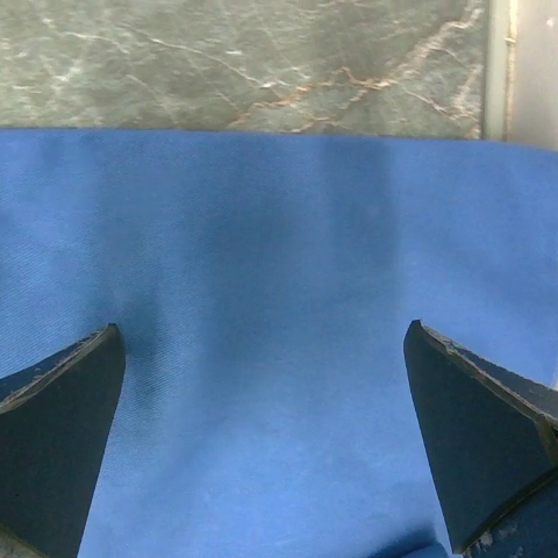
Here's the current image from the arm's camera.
(1) What's the distance from the claw tips to the cloth at 262,249?
A: 28mm B: 58mm
Solution: A
